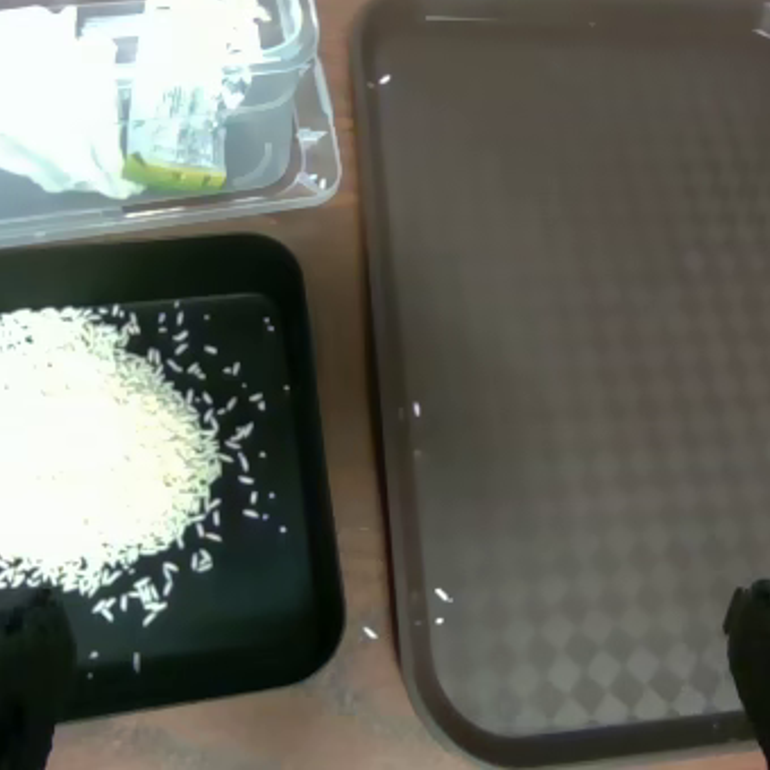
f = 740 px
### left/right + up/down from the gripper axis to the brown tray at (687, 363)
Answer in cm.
The gripper should go 14.8 centimetres right and 9.1 centimetres down.

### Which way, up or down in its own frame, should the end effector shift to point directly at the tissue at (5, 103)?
For pointing at the tissue at (5, 103), the required vertical shift in the end effector's frame is up.

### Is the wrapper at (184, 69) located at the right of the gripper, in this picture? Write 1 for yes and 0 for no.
0

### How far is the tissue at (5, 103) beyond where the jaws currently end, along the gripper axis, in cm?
Close to 29.6 centimetres.

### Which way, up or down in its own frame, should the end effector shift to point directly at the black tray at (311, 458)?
The gripper should go down.

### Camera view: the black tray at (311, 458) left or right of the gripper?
Left for the black tray at (311, 458).

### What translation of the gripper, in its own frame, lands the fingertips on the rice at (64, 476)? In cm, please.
In the end effector's own frame, reaching the rice at (64, 476) takes a move of 14.2 centimetres left, 11.0 centimetres down and 19.0 centimetres forward.

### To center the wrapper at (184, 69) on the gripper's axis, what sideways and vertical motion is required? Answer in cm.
To center the wrapper at (184, 69) on the tool axis, the gripper moves 9.1 centimetres left and 4.7 centimetres up.

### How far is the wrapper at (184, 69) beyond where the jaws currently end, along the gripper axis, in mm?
Around 270 millimetres forward.

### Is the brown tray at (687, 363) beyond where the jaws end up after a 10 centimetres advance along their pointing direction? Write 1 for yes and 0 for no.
1

